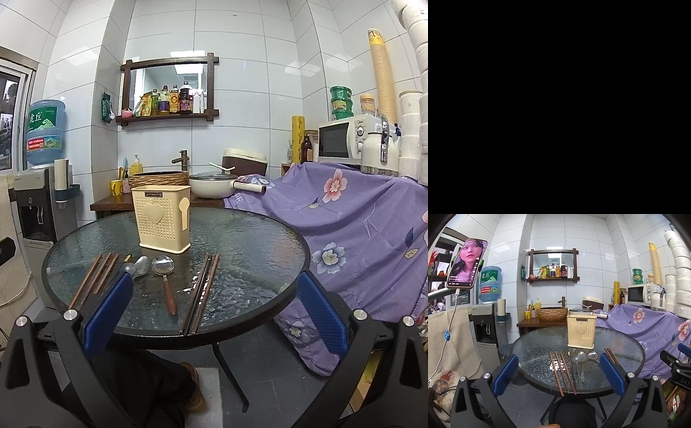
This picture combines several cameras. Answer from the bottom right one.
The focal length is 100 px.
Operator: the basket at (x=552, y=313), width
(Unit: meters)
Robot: 0.16 m
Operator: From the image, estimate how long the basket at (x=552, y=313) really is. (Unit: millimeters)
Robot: 363 mm
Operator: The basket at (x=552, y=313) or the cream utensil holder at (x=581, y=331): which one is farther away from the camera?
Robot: The basket
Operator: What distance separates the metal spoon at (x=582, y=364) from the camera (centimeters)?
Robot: 35 cm
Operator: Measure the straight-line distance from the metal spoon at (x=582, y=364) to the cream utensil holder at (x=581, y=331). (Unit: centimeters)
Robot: 17 cm
